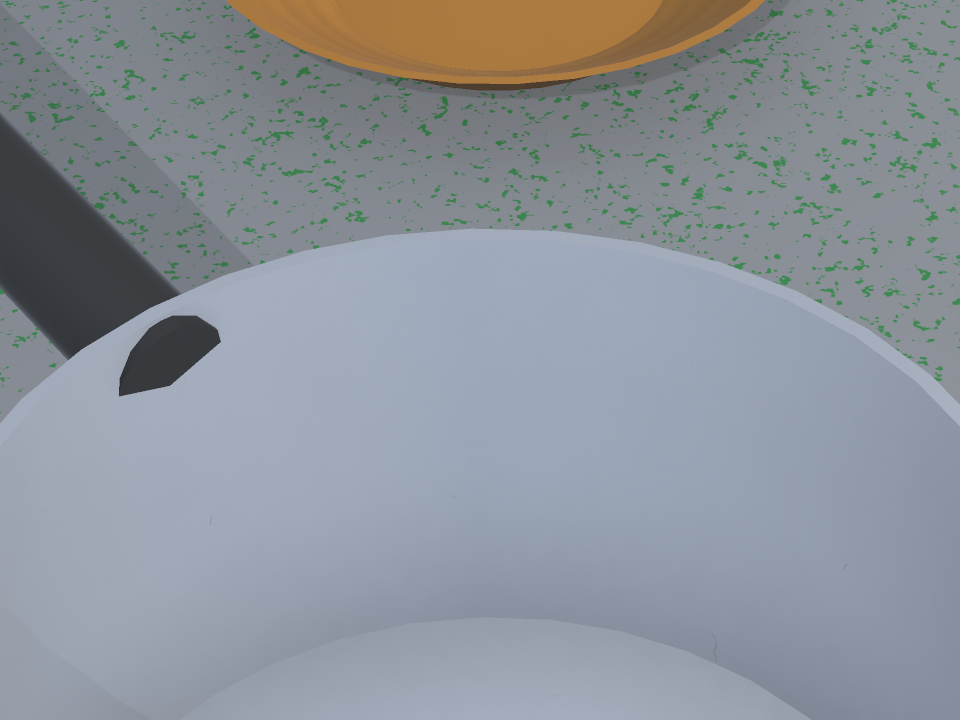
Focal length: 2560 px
Query: What is the true 3D distance from point (149, 74) to point (262, 375)?
Result: 22.5 cm
Query: Let me check the distance from point (216, 582) to point (280, 153).
Result: 18.3 cm
Query: how far away is point (490, 23) from point (877, 323)
Result: 14.8 cm
Query: What is the distance between the camera and point (435, 298)?
Result: 45.2 cm
Query: Given 30 cm, is point (149, 74) nearer the camera than that?
Result: nope
Query: depth check: point (262, 375) beyond point (490, 23)?
Result: nope
